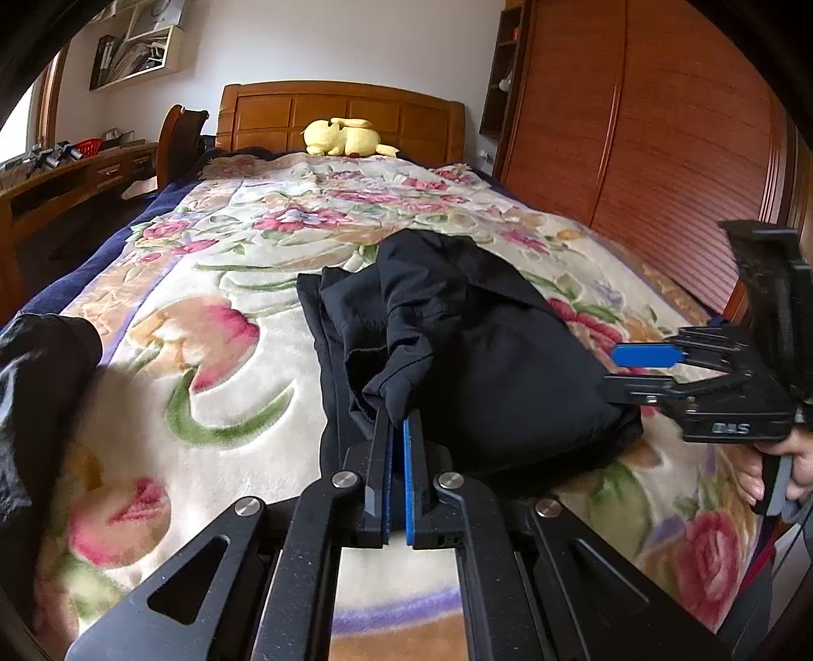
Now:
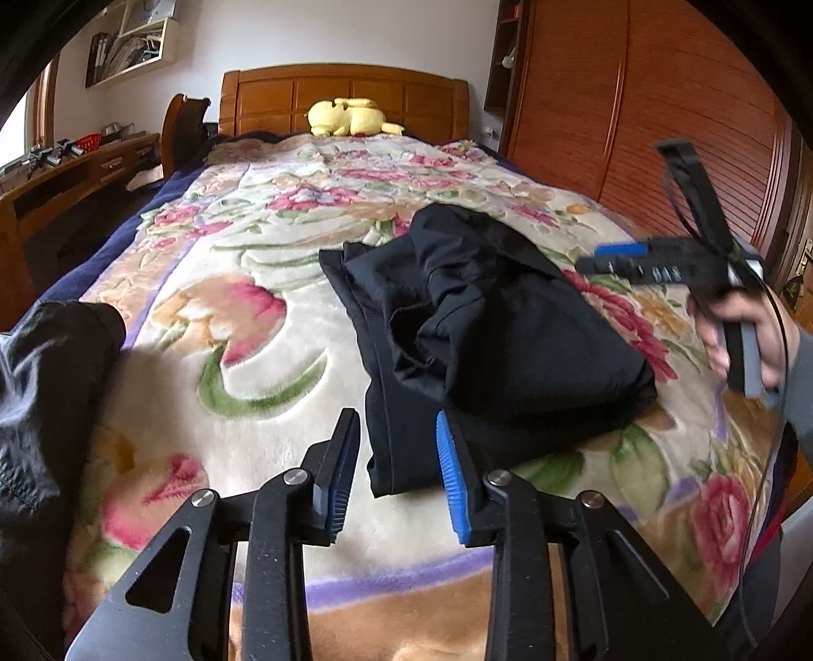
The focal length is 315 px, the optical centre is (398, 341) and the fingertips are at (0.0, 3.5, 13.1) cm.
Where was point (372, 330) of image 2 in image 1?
[335, 366]
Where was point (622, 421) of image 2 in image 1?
[603, 460]
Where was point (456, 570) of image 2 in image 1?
[411, 616]
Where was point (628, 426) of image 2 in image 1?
[610, 465]
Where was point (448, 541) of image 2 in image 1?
[405, 585]
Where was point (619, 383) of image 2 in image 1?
[596, 424]
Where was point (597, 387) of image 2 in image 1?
[572, 430]
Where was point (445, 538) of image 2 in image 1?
[401, 583]
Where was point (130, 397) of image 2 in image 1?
[102, 416]
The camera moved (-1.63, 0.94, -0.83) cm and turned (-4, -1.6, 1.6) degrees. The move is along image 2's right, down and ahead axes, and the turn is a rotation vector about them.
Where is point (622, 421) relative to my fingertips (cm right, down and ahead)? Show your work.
Same point in image 1: (603, 460)
Lens distortion: too large to triangulate
Depth ≈ 19.9 cm
Right of the camera ≈ 17.9 cm
Down from the camera ≈ 6.4 cm
Offset = (right, down, depth) - fingertips = (17.9, 6.4, 19.9) - (0.0, 3.5, 13.1) = (17.9, 2.9, 6.8) cm
Would the fingertips close on that exact spot? no
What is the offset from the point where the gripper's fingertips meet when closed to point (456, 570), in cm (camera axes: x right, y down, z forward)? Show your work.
Same point in image 1: (411, 616)
Lens distortion: too large to triangulate
Depth ≈ 12.8 cm
Right of the camera ≈ 3.0 cm
Down from the camera ≈ 11.8 cm
Offset = (right, down, depth) - fingertips = (3.0, 11.8, 12.8) - (0.0, 3.5, 13.1) = (3.0, 8.3, -0.3) cm
Would the fingertips close on that exact spot? no
